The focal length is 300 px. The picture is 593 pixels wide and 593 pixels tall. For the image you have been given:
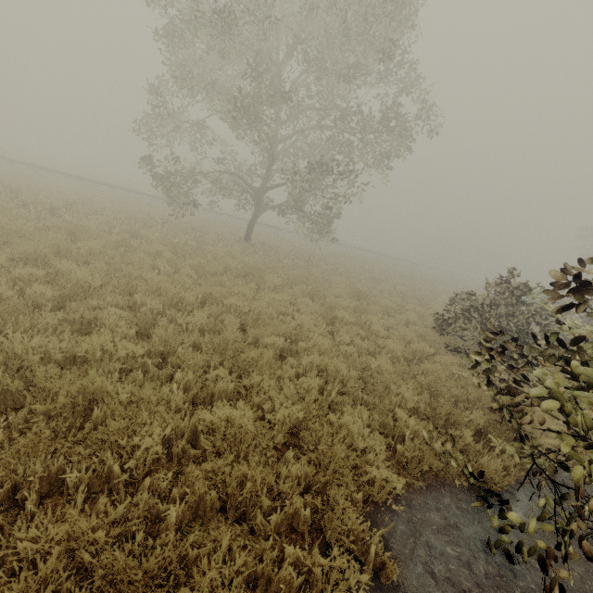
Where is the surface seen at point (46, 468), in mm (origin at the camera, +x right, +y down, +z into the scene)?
(-2226, 1532, 2643)

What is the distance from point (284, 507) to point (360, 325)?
6684mm

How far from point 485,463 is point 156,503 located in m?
4.46

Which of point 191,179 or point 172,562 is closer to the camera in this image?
point 172,562

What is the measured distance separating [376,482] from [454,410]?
8.25ft

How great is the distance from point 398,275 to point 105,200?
22023mm

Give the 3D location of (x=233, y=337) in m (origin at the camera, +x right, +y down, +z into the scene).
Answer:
(-1.12, 0.73, 5.23)

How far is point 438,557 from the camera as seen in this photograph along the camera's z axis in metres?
3.26

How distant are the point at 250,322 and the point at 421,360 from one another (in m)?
4.88

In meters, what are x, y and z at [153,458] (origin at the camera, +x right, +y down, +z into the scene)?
(-1.51, 1.71, 3.13)

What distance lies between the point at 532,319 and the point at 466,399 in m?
4.01

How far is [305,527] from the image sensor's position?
3.03 metres

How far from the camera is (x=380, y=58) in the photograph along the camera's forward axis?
1095cm

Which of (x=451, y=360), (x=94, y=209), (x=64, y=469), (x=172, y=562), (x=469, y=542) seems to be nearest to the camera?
(x=172, y=562)

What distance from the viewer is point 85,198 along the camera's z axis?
15.7 meters

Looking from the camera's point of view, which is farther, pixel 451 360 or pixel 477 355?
pixel 451 360

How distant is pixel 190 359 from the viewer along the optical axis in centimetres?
459

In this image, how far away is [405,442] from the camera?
4570mm

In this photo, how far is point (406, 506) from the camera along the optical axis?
375cm

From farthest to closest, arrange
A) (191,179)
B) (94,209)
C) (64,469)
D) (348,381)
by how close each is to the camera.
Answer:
(191,179) > (94,209) > (348,381) > (64,469)

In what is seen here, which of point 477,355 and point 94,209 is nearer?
point 477,355

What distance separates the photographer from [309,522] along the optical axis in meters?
3.00

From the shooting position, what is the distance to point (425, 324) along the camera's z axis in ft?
40.2
